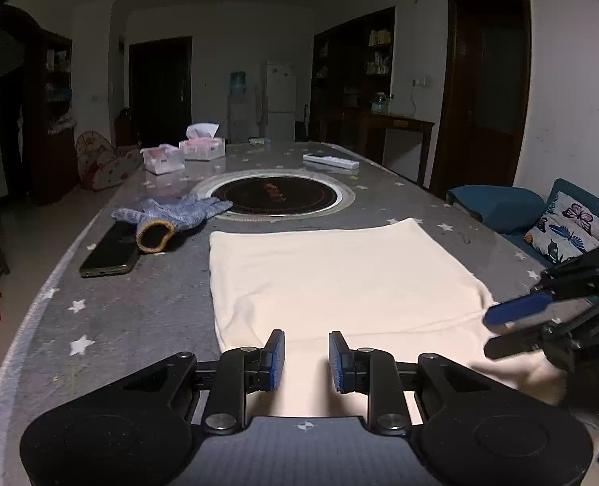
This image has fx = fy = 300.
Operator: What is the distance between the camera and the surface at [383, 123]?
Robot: approx. 2.18 meters
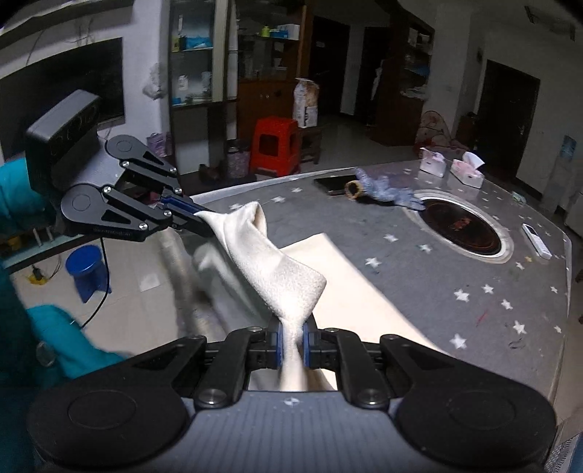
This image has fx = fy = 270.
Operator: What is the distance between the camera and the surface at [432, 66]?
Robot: approx. 3.07 meters
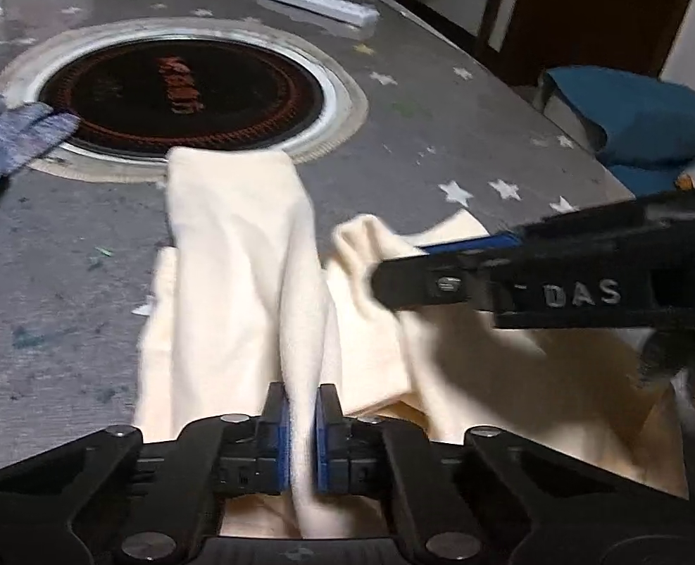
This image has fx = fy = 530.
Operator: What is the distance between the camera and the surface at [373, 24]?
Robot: approx. 0.58 meters
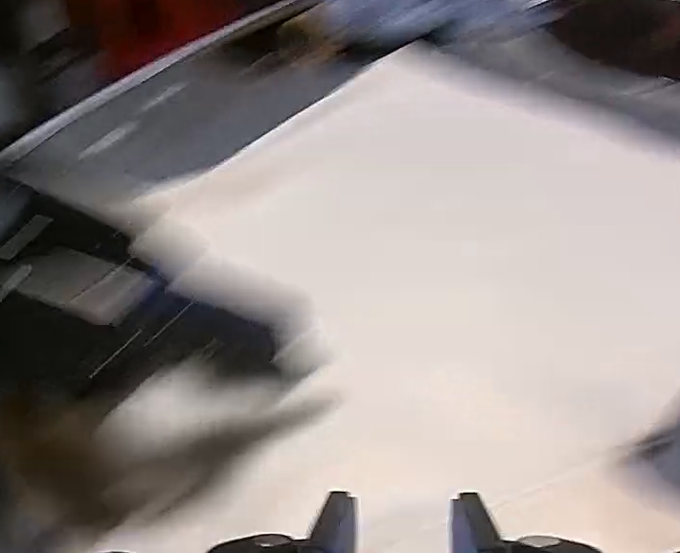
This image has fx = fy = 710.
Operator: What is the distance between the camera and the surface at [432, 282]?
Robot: approx. 0.30 meters
